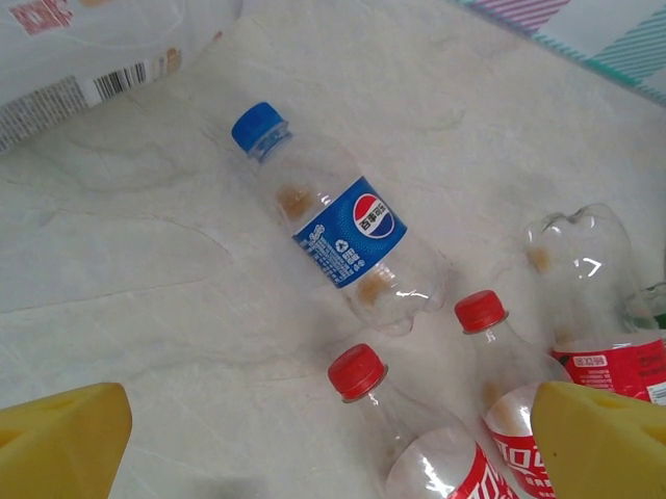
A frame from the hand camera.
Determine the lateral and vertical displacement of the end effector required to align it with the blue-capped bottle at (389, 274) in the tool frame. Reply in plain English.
To center the blue-capped bottle at (389, 274) on the tool axis, the gripper moves 3.4cm to the right and 4.0cm down.

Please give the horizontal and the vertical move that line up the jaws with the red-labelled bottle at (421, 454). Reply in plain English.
The lateral and vertical move bringing the gripper in line with the red-labelled bottle at (421, 454) is 5.0cm to the right and 12.2cm down.

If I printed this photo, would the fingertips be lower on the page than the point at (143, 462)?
No.

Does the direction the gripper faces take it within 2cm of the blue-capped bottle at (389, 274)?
No

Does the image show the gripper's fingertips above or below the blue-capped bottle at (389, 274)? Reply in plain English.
In the image, the gripper's fingertips are below the blue-capped bottle at (389, 274).

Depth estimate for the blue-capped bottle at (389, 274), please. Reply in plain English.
The blue-capped bottle at (389, 274) appears at a camera distance of 22.8cm.

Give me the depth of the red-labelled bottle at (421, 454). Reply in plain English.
The red-labelled bottle at (421, 454) has a depth from the camera of 21.8cm.

